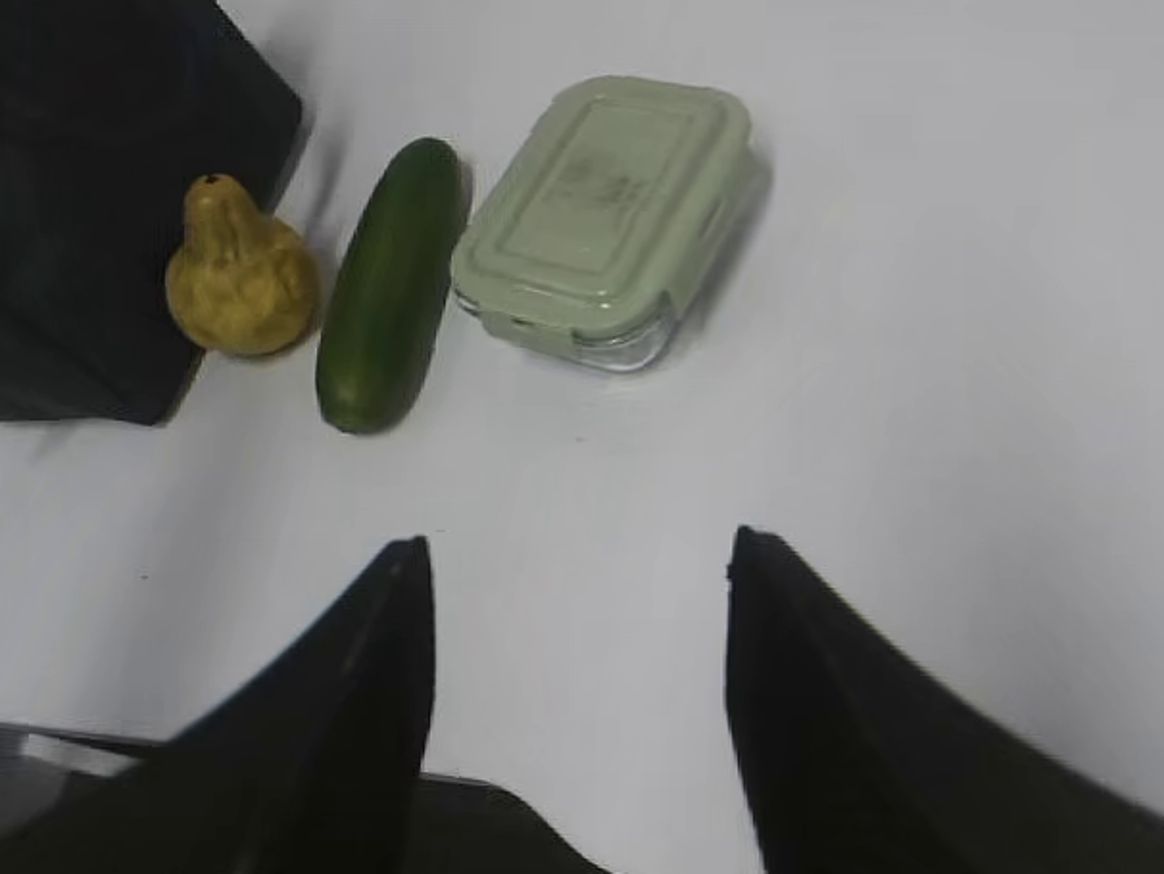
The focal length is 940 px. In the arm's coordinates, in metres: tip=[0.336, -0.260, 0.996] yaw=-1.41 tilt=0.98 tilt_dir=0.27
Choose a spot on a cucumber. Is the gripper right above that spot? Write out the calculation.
Cucumber: at (392, 285)
Going straight down, the gripper lands at: (680, 834)
Gap right in the image: about -0.117 m
Gap up in the image: about 0.238 m
Image right, in the arm's axes = (cos(yaw), sin(yaw)) = (cos(-1.41), sin(-1.41)) = (0.160, -0.987)
Image up, in the arm's axes = (-sin(yaw), cos(yaw)) = (0.987, 0.160)
Move = gap right * image right + gap up * image up = -0.117 * (0.160, -0.987) + 0.238 * (0.987, 0.160) = (0.216, 0.154) m
New position = tip + move = (0.336, -0.260) + (0.216, 0.154) = (0.552, -0.106) m
Distance to move = sqrt(0.216^2 + 0.154^2) = 0.265 m
Lined up (within 0.02 m)? 0.265 >= 0.02, so no
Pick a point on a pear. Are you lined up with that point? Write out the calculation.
Pear: at (242, 275)
Going straight down, the gripper lands at: (680, 834)
Gap right in the image: about -0.186 m
Gap up in the image: about 0.242 m
Image right, in the arm's axes = (cos(yaw), sin(yaw)) = (cos(-1.41), sin(-1.41)) = (0.160, -0.987)
Image up, in the arm's axes = (-sin(yaw), cos(yaw)) = (0.987, 0.160)
Move = gap right * image right + gap up * image up = -0.186 * (0.160, -0.987) + 0.242 * (0.987, 0.160) = (0.209, 0.222) m
New position = tip + move = (0.336, -0.260) + (0.209, 0.222) = (0.545, -0.038) m
Distance to move = sqrt(0.209^2 + 0.222^2) = 0.305 m
Lined up (within 0.02 m)? 0.305 >= 0.02, so no
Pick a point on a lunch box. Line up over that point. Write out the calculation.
Lunch box: at (606, 214)
Going straight down, the gripper lands at: (680, 834)
Gap right in the image: about -0.012 m
Gap up in the image: about 0.233 m
Image right, in the arm's axes = (cos(yaw), sin(yaw)) = (cos(-1.41), sin(-1.41)) = (0.160, -0.987)
Image up, in the arm's axes = (-sin(yaw), cos(yaw)) = (0.987, 0.160)
Move = gap right * image right + gap up * image up = -0.012 * (0.160, -0.987) + 0.233 * (0.987, 0.160) = (0.228, 0.049) m
New position = tip + move = (0.336, -0.260) + (0.228, 0.049) = (0.564, -0.211) m
Distance to move = sqrt(0.228^2 + 0.049^2) = 0.233 m
Already lined up (within 0.02 m)? 0.233 >= 0.02, so no
